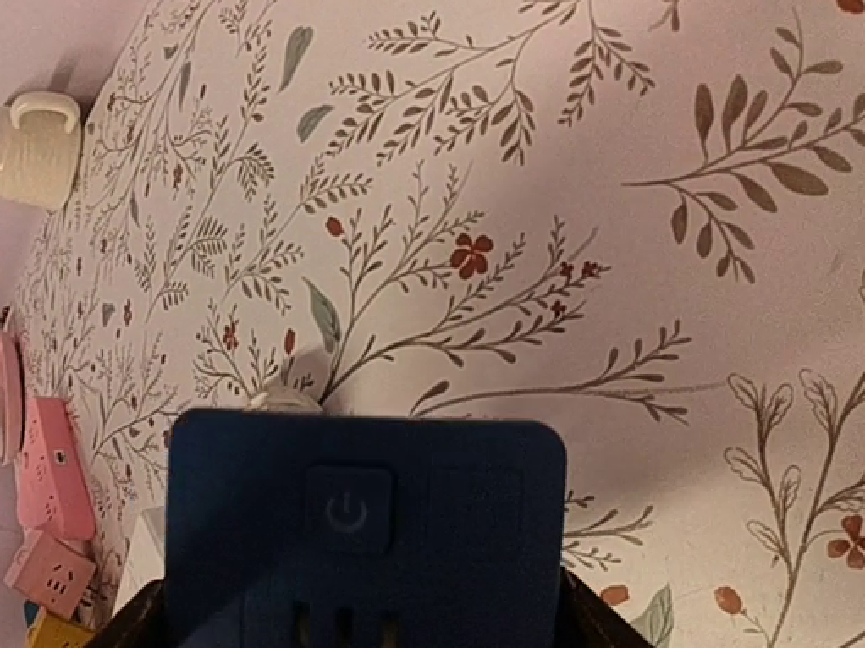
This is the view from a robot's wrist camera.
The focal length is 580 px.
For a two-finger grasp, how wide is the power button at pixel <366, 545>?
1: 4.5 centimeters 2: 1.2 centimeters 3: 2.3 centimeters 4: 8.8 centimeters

2

